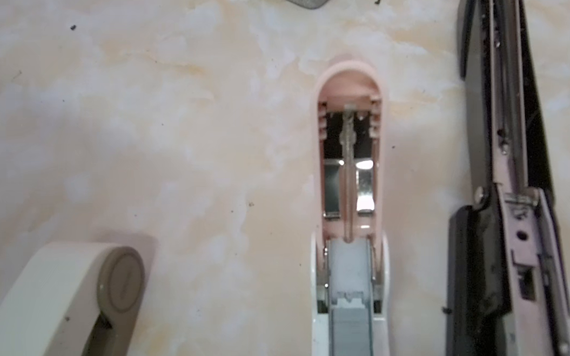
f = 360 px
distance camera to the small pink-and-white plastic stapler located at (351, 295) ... 4.7 inches
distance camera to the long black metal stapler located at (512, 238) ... 4.4 inches
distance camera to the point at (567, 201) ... 5.8 inches
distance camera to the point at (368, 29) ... 8.7 inches
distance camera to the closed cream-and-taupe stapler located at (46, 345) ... 4.1 inches
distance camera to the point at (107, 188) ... 7.1 inches
